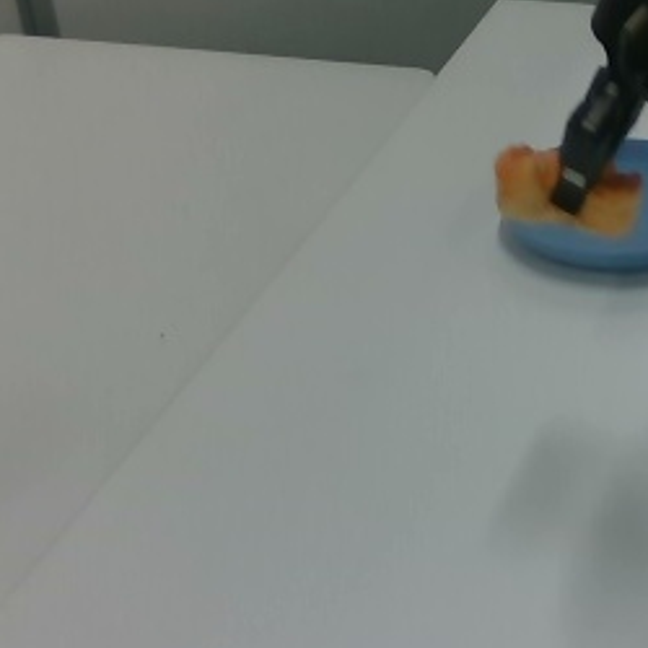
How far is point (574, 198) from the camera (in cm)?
108.5
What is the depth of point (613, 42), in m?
0.993
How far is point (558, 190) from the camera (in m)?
1.095
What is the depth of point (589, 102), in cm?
104.1
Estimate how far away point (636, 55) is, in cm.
98.9
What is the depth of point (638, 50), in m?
0.987
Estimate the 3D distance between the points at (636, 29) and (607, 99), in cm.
4.9
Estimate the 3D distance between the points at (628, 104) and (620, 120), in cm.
1.4
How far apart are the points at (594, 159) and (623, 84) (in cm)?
5.2
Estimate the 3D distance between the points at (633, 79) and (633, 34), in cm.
3.1
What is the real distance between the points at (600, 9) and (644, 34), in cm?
3.9
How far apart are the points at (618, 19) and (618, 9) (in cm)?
0.6
